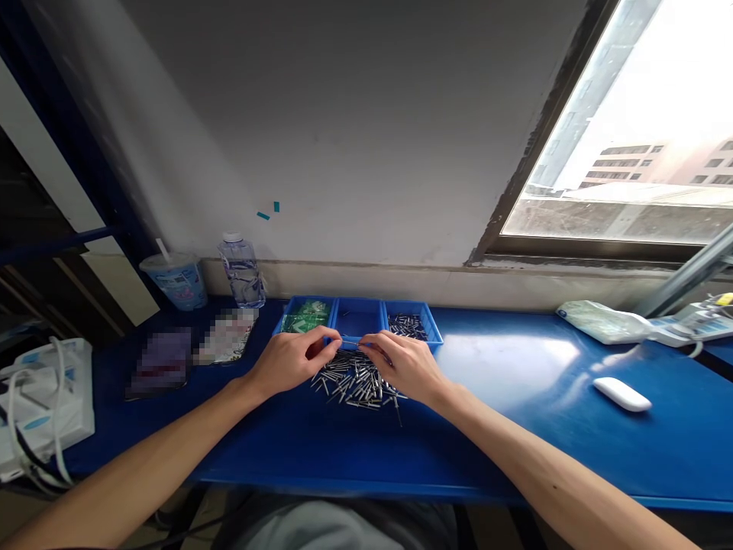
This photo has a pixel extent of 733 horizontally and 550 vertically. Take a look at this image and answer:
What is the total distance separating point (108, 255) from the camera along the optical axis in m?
0.501

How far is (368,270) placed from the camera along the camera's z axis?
21.41 inches

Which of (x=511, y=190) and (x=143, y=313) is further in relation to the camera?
(x=143, y=313)

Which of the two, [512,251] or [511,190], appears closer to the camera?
[511,190]

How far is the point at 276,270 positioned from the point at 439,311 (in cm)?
40.8

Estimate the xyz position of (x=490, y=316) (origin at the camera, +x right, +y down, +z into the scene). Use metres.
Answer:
(0.296, 0.132, 0.594)

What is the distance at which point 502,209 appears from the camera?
1.566 ft

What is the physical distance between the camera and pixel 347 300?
52.1cm

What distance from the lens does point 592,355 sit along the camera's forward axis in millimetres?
486

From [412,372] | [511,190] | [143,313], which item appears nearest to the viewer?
[412,372]

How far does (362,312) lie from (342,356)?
0.438 feet

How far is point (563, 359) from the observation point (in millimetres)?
463

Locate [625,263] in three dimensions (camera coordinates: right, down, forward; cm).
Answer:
(58.2, -3.4, 57.5)

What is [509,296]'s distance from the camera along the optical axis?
624 millimetres

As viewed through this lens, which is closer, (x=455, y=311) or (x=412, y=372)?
(x=412, y=372)

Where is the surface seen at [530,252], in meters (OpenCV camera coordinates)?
(0.389, -0.072, 0.596)

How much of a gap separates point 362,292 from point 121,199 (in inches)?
20.27

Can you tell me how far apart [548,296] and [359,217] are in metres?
0.538

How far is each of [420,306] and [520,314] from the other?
28.1 centimetres

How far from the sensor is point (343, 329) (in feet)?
1.613

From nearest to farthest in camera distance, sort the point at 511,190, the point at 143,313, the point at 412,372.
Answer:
1. the point at 412,372
2. the point at 511,190
3. the point at 143,313

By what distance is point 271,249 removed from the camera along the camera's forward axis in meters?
0.509

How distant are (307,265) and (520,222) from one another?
47.7cm
